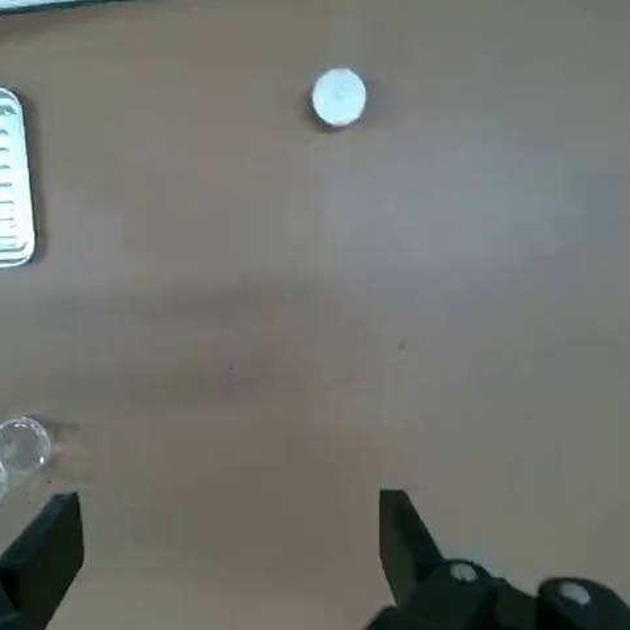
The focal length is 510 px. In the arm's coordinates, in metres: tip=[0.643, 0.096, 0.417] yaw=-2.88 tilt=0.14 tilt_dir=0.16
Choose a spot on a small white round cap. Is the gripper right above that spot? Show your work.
Small white round cap: pixel (339, 99)
Where the gripper would land: (310, 329)
Offset right in the picture ≈ 0.031 m
Offset up in the picture ≈ 0.230 m
Picture right, in the arm's axes = (cos(yaw), sin(yaw)) = (cos(-2.88), sin(-2.88)) = (-0.966, -0.259)
Picture up, in the arm's axes = (-sin(yaw), cos(yaw)) = (0.259, -0.966)
Move = offset right * picture right + offset up * picture up = 0.031 * (-0.966, -0.259) + 0.230 * (0.259, -0.966) = (0.030, -0.230) m
Target = tip + move = (0.643, 0.096) + (0.030, -0.230) = (0.673, -0.134) m
Length of the move = sqrt(0.030^2 + (-0.230)^2) = 0.232 m
Lined up (within 0.02 m)? 0.232 >= 0.02, so no
